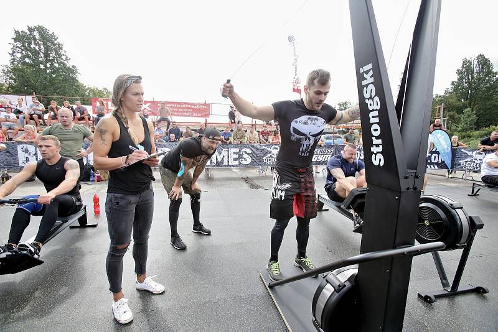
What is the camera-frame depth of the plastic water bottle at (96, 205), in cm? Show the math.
Opposite edges: (95, 193), (97, 215)
True size across the line of sight ≈ 41.1 cm
Size in the image = √((97 - 95)² + (215 - 193)²) = 22 px
Focal length ≈ 240 px
Distance = focal length · true size / size in the image = 240 · 41.1 / 22 = 448.4 cm
